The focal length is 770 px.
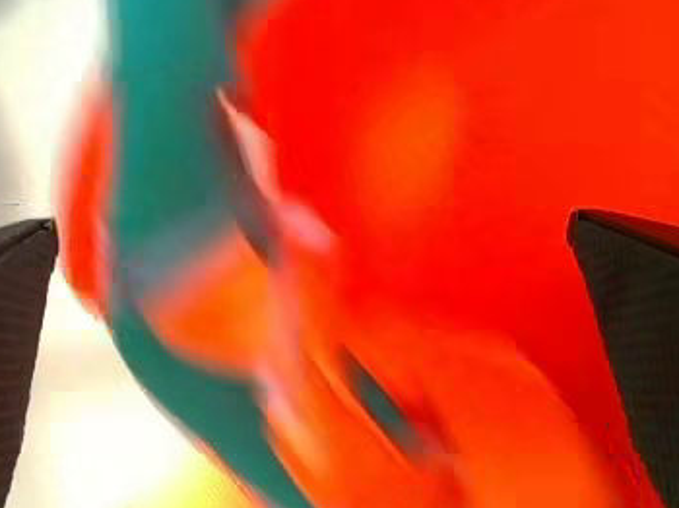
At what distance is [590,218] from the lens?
104 millimetres

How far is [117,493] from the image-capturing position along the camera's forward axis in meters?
0.23

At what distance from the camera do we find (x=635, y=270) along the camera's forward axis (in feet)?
0.30

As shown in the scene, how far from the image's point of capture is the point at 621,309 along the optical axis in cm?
9.7

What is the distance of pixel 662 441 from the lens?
8.8cm

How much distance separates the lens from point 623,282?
0.10 m
